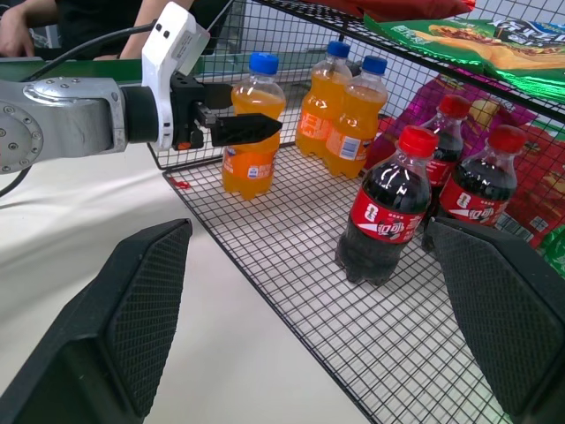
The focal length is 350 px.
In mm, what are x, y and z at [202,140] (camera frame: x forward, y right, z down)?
(316, -69, -64)

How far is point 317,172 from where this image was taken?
0.49 meters

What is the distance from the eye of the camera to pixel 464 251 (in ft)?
0.27

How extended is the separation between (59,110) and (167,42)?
0.09 m

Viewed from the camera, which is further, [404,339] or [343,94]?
[343,94]

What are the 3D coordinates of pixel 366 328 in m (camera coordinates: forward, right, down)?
(0.304, 0.077, 0.102)

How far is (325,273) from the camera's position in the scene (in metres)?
0.35

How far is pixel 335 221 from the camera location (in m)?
0.41

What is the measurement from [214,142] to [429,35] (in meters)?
0.18

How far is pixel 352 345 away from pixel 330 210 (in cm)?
17.9

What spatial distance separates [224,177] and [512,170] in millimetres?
293

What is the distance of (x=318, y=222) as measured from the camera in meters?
0.41

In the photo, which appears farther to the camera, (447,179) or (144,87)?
(447,179)

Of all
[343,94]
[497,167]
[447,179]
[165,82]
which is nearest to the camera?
[165,82]

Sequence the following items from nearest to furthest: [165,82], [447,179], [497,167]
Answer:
[165,82] < [497,167] < [447,179]

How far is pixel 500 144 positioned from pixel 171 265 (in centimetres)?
33.1

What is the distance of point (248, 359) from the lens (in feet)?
0.85

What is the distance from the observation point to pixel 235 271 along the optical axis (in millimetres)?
325

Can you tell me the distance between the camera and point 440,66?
0.22 m

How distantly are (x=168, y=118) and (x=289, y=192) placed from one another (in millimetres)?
198

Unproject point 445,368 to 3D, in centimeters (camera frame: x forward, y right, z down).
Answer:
(28.4, 13.8, 13.0)

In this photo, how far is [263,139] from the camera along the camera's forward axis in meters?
0.34
